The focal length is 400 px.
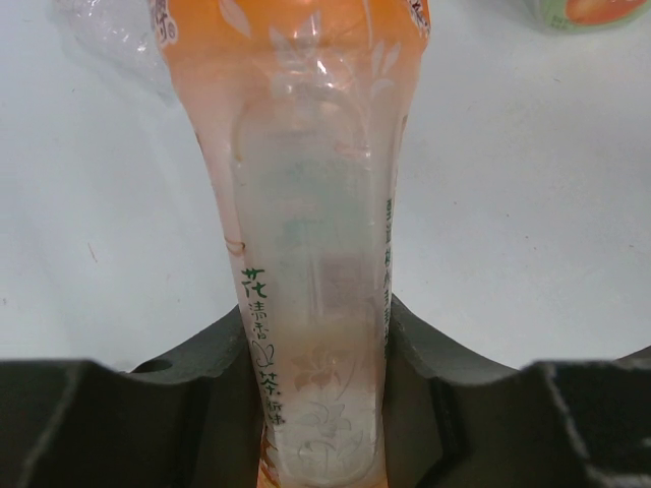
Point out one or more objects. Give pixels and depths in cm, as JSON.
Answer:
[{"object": "orange bottle", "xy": [310, 203], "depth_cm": 7.8}]

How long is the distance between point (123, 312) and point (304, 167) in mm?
417

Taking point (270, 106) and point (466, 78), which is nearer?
point (270, 106)

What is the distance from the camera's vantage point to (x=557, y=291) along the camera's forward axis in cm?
30.9

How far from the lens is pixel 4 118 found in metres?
0.491

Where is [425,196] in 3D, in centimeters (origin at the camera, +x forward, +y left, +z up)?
(34.2, -8.3, 4.3)

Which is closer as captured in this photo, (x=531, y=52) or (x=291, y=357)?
(x=291, y=357)

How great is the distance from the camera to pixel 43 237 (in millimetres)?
460

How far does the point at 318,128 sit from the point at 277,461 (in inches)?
3.48

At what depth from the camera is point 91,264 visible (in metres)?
0.438

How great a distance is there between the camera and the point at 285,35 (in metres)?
0.066

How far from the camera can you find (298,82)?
0.069m

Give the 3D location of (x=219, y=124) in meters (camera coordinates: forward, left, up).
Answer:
(0.073, 0.020, 0.022)

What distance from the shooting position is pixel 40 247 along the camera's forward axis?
0.461 m

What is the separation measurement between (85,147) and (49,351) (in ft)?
0.772

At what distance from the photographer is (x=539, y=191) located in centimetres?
31.7

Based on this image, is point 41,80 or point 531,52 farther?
point 41,80

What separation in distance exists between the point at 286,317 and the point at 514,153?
300mm
